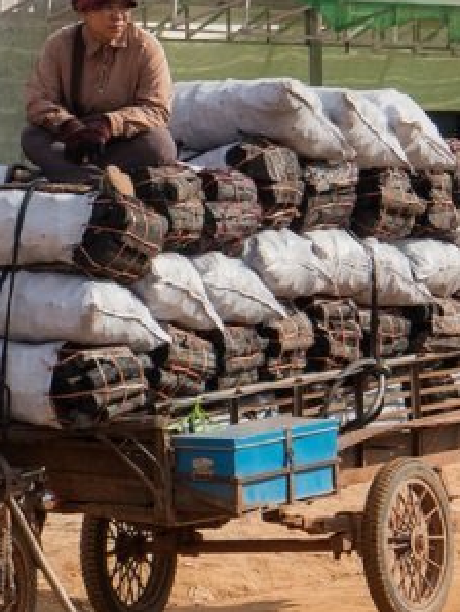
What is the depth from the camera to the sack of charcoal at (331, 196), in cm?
1136.7
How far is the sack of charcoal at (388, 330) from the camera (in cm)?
1161.7
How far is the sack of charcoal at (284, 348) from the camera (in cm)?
1096.1
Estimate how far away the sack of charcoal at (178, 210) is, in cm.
1032.0
